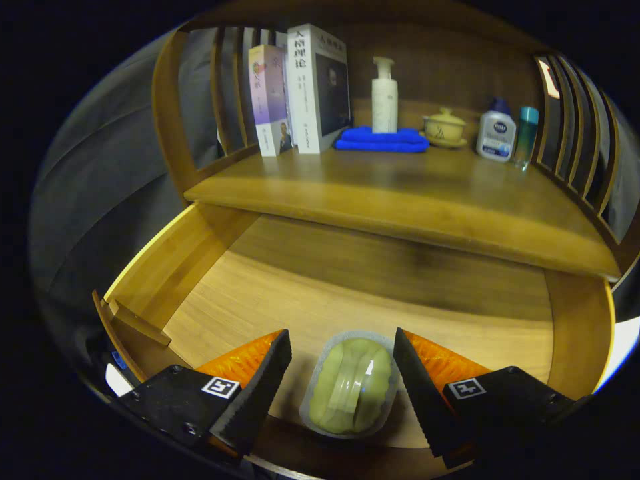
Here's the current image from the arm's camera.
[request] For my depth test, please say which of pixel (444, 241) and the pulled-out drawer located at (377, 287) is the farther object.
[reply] the pulled-out drawer located at (377, 287)
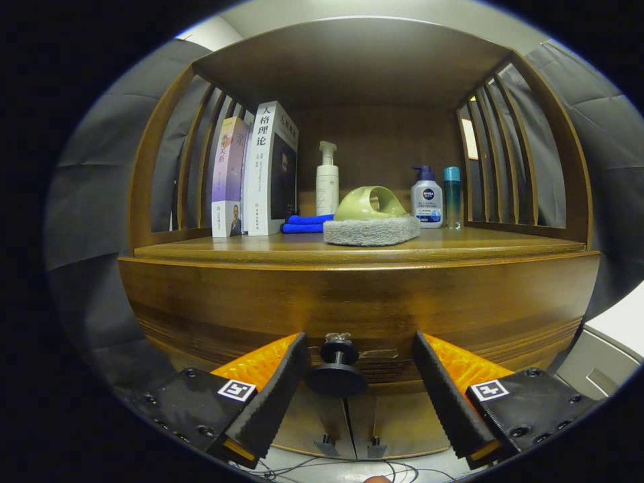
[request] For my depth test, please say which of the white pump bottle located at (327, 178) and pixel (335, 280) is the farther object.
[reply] the white pump bottle located at (327, 178)
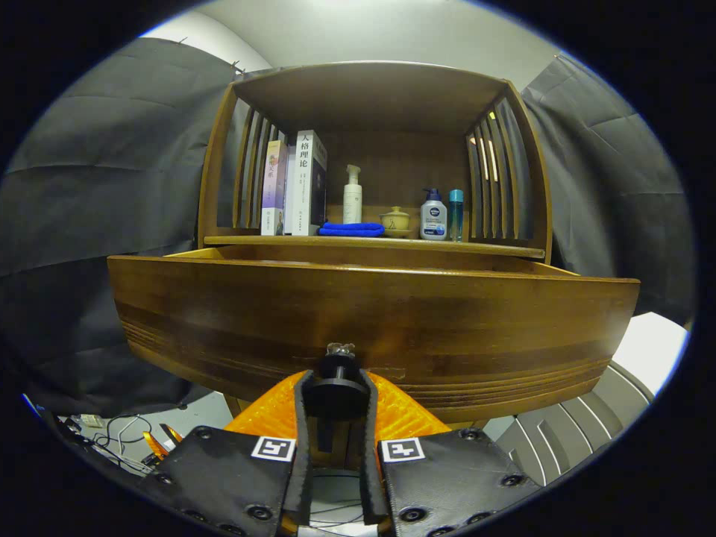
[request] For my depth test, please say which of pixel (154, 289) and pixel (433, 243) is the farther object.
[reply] pixel (433, 243)
